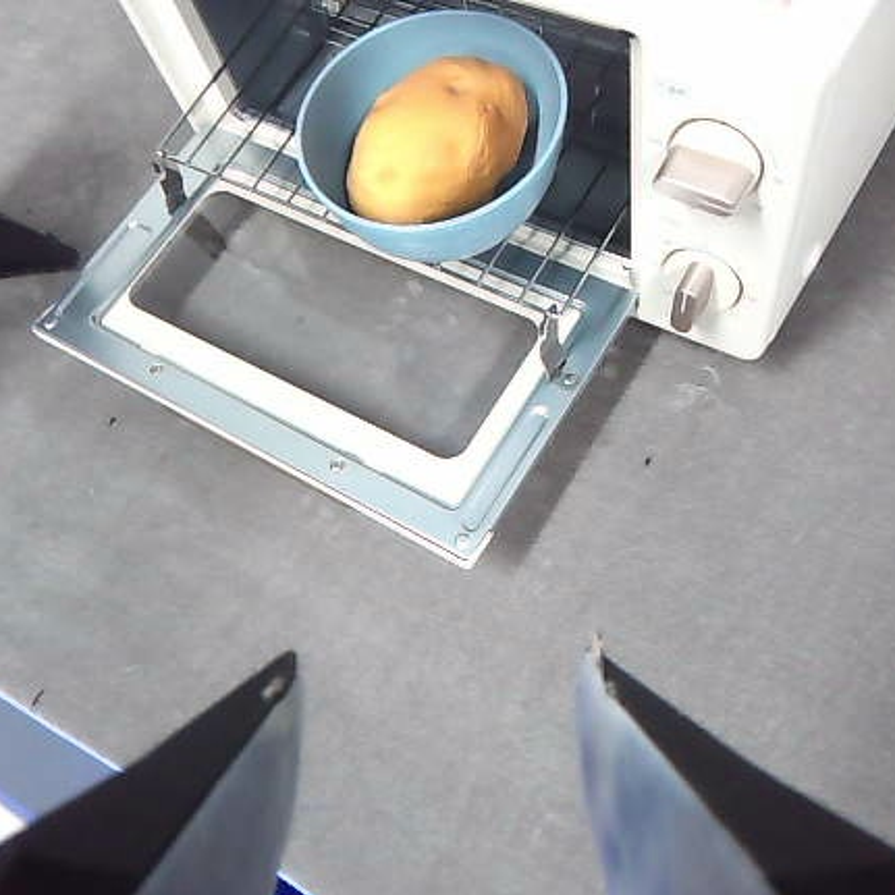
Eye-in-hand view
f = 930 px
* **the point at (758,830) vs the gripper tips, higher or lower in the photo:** lower
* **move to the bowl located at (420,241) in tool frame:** 0.009 meters to the left / 0.028 meters up / 0.302 meters forward
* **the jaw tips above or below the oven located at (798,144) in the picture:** below
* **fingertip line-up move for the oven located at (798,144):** 0.124 meters to the right / 0.068 meters up
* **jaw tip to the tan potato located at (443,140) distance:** 0.329 meters
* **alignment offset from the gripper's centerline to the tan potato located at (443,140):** 0.001 meters to the right / 0.069 meters up
